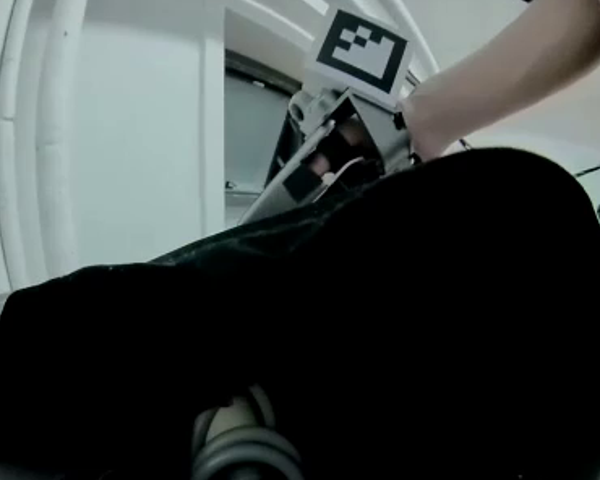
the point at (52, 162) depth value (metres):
0.40
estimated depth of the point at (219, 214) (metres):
1.05
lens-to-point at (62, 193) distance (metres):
0.43
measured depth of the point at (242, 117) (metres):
1.53
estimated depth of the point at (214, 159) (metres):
1.00
